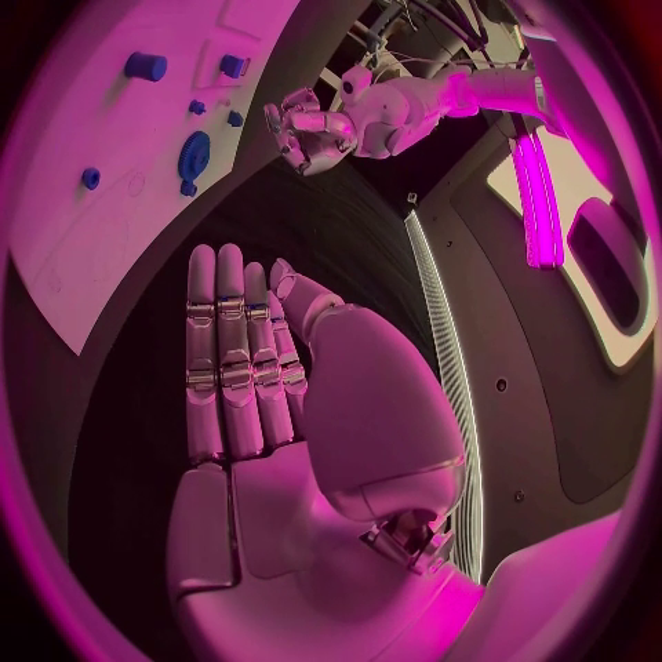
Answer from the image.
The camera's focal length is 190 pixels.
<question>Tell me if the surface at (x=413, y=295) is beyond 0.8 meters from the camera. (Y/N)</question>
<answer>Y</answer>
<question>From the camera, how far is the surface at (x=203, y=166)? Answer in a sentence.</question>
<answer>The z-distance from the camera to the surface at (x=203, y=166) is 0.20 meters.</answer>
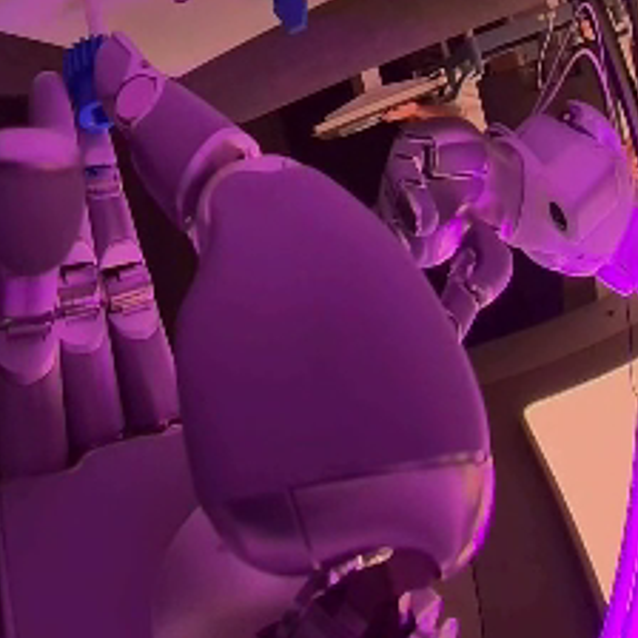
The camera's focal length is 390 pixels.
<question>Tell me if the surface at (x=283, y=66) is beyond 0.5 meters from the camera. (Y/N)</question>
<answer>N</answer>
<question>From the camera, how far is the surface at (x=457, y=64)? Answer in a sentence.</question>
<answer>The z-distance from the camera to the surface at (x=457, y=64) is 1.37 meters.</answer>
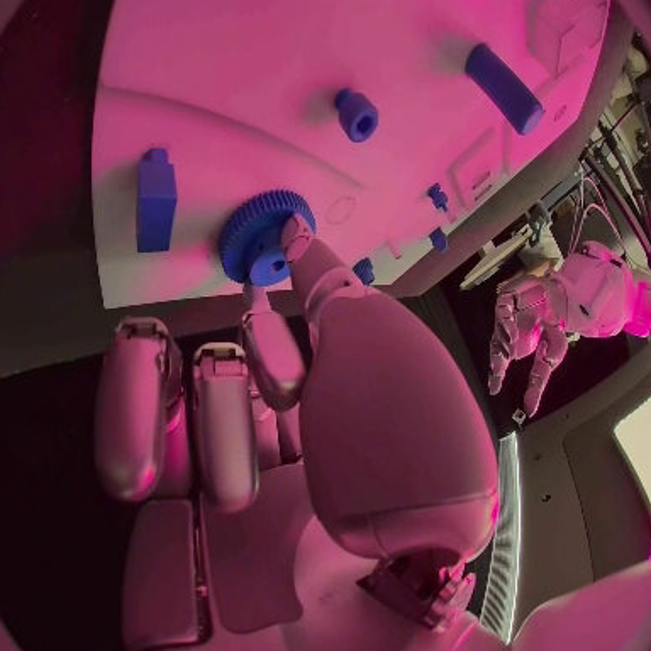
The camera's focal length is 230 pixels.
<question>Tell me if the surface at (x=392, y=219) is beyond 0.5 meters from the camera. (Y/N)</question>
<answer>N</answer>
<question>From the camera, how far is the gear at (x=267, y=234)? Answer in a sentence.</question>
<answer>The z-distance from the camera to the gear at (x=267, y=234) is 0.11 meters.</answer>
